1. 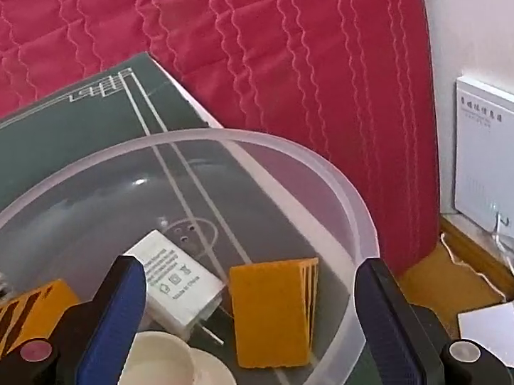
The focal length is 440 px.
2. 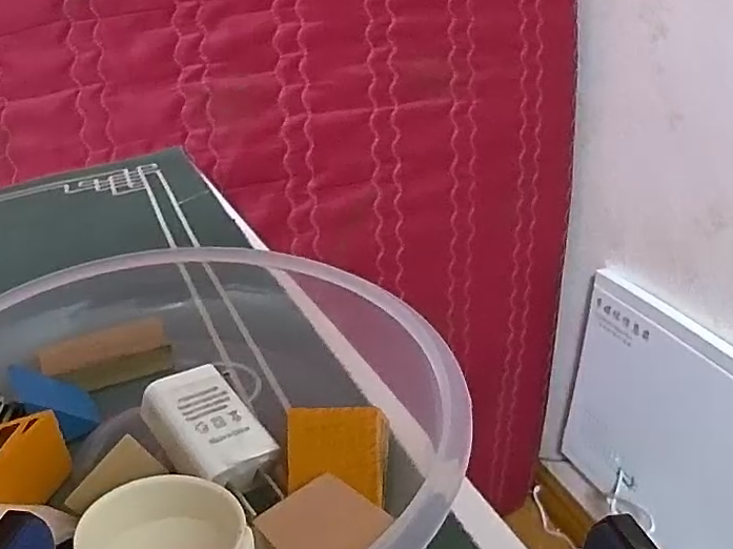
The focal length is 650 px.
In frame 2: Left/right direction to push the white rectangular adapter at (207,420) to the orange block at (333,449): right.
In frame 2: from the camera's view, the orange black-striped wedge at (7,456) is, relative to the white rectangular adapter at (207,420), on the left.
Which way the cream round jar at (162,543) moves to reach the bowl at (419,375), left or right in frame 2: right.
